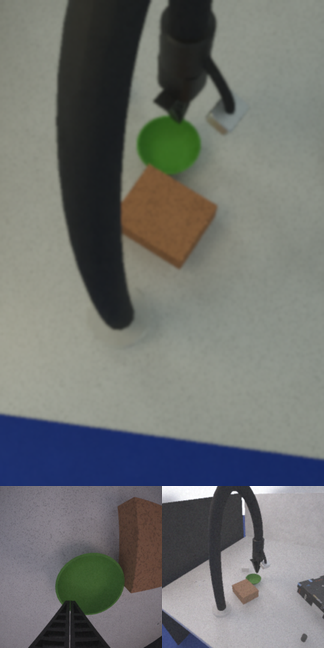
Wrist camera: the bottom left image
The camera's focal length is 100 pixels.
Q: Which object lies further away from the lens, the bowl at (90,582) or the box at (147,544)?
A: the bowl
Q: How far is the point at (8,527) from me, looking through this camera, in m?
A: 0.121 m
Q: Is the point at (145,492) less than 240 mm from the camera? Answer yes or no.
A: yes
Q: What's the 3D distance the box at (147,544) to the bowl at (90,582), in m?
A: 0.100 m
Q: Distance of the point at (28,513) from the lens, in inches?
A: 4.7 in
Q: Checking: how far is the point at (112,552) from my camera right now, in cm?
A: 14.8 cm
